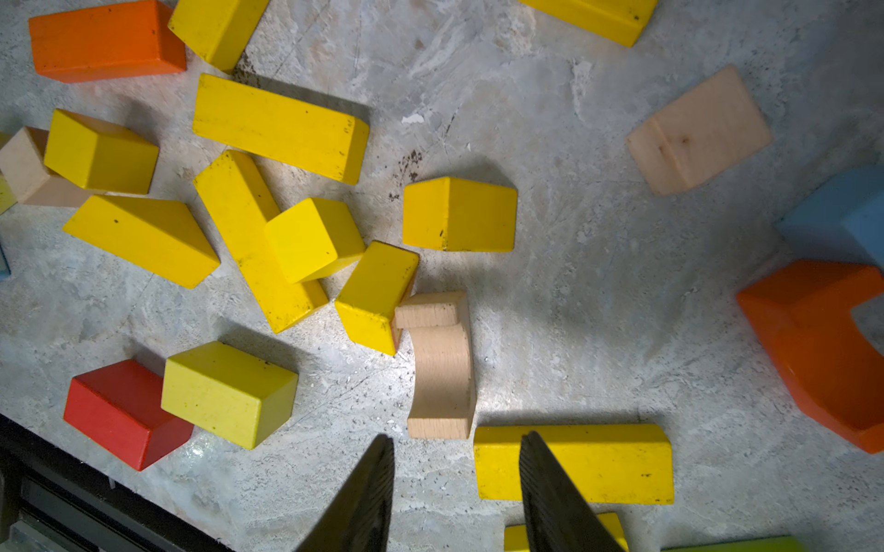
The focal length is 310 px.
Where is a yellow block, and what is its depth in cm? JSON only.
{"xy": [290, 131], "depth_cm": 15.3}
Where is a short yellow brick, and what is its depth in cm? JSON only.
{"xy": [375, 290], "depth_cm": 15.1}
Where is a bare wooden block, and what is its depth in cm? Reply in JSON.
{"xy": [707, 131], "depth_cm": 11.2}
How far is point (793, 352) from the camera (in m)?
0.128
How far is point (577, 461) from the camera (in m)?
0.149
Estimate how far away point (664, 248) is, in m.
0.145
